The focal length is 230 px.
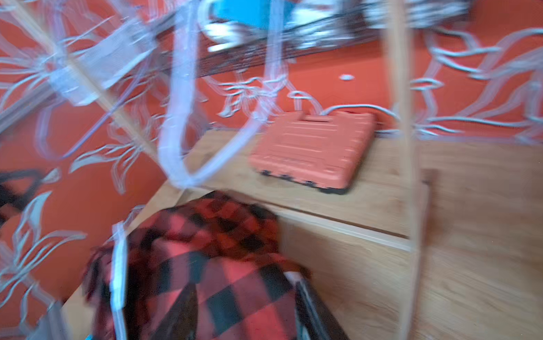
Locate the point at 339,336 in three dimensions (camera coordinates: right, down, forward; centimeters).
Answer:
(1.9, 4.5, 7.1)

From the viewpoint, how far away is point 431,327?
32.7 cm

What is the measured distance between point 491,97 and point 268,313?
19.22 inches

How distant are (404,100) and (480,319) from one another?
11.26 inches

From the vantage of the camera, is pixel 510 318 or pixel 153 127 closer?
pixel 510 318

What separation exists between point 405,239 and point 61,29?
93.9cm

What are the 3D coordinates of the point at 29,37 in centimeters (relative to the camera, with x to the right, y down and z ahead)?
(-63.2, -32.2, 52.9)

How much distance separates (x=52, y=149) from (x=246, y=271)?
2.258 ft

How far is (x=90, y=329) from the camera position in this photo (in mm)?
538

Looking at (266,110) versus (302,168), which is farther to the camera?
(266,110)

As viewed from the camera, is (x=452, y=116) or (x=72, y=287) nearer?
(x=452, y=116)

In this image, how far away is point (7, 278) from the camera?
563mm

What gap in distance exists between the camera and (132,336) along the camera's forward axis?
0.946 ft

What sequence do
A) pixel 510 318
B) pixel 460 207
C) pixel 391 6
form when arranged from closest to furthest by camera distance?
1. pixel 391 6
2. pixel 510 318
3. pixel 460 207

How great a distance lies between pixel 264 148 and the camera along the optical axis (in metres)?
0.62

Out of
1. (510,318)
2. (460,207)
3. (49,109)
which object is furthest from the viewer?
(49,109)

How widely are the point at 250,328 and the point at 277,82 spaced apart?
1.766 ft

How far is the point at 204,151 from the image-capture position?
855 mm

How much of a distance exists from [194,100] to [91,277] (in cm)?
70.8

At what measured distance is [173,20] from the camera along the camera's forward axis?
2.009 ft

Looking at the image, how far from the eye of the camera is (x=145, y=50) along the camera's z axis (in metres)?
0.62

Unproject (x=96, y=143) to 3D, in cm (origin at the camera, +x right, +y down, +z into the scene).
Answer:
(-56.0, -7.9, 68.1)

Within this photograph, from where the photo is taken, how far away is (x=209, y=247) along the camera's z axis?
1.128 feet
